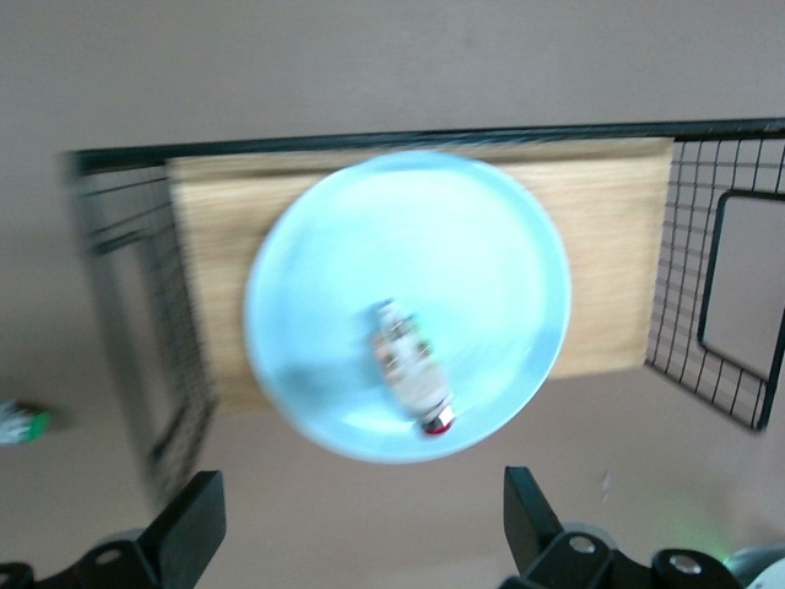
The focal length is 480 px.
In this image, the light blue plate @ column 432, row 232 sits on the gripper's right.
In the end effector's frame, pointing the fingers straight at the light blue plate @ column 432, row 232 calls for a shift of 3cm to the right and 9cm up.
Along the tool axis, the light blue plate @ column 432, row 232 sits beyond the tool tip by 13cm.
